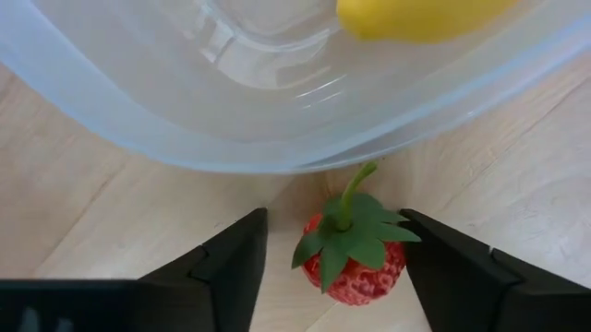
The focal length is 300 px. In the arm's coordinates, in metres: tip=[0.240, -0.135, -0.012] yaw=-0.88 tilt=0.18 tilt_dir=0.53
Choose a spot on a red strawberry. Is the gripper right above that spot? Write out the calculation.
Red strawberry: pixel (355, 258)
Going straight down, the gripper lands at: (326, 220)
Error right in the picture ~ 0.005 m
Error up in the picture ~ -0.002 m
Picture right, in the arm's axes = (cos(yaw), sin(yaw)) = (cos(-0.88), sin(-0.88)) = (0.637, -0.771)
Picture up, in the arm's axes = (-sin(yaw), cos(yaw)) = (0.771, 0.637)
Move = error right * picture right + error up * picture up = 0.005 * (0.637, -0.771) + (-0.002) * (0.771, 0.637) = (0.002, -0.005) m
New position = tip + move = (0.240, -0.135) + (0.002, -0.005) = (0.242, -0.140) m
Length of the move = sqrt(0.002**2 + (-0.005)**2) = 0.005 m
Lined up (within 0.02 m)? 0.005 < 0.02, so yes
